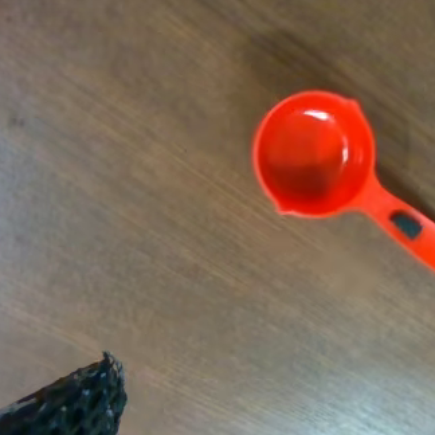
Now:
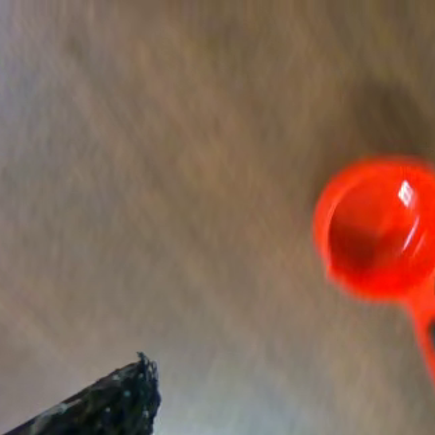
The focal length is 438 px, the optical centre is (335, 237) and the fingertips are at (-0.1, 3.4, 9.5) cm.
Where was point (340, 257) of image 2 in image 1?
[292, 192]
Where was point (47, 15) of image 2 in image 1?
out of view
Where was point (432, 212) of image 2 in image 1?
[350, 123]
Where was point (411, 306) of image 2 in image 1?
[367, 207]
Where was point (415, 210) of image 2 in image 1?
[338, 128]
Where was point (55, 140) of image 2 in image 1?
[38, 194]
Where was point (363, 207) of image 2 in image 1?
[293, 145]
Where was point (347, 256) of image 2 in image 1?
[297, 192]
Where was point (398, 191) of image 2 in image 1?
[316, 119]
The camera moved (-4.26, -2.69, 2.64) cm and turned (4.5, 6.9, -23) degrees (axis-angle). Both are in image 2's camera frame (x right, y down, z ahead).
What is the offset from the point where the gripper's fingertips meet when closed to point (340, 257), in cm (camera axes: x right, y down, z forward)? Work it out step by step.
Match in image 1: (292, 192)
Lens distortion: small
With the camera's turn undone = (292, 192) rotated by (-4.5, -6.9, 23) degrees = (254, 201)
Parallax in x = 254 - 340 = -86 px
Pixels from centre = 254 - 335 = -81 px
Depth = (focal length × move right - pixels from centre × move ahead) / parallax = (438 × (-4.26) - (-81) × 2.64) / (-86) = (-1865.88 - (-213.84)) / (-86) = -1652.04 / (-86) = 19.2 cm
Right of the camera = (x - centre x) × depth / focal length = (340 - 335) × 19.2 / 438 = 0.2 cm
Down from the camera = (y - centre y) × depth / focal length = (257 - 237) × 19.2 / 438 = 0.9 cm
Offset = (right, down, depth) - fingertips = (0.2, 0.9, 19.2) - (-0.1, 3.4, 9.5) = (0.3, -2.5, 9.7) cm
Between the fingers? no
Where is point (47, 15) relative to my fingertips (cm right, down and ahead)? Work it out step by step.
Match in image 1: out of view, so can't triangulate
Depth ≈ 16.2 cm
Right of the camera ≈ -10.8 cm
Down from the camera ≈ -8.3 cm
Offset = (right, down, depth) - fingertips = (-10.8, -8.3, 16.2) - (-0.1, 3.4, 9.5) = (-10.7, -11.7, 6.7) cm
Between the fingers? no
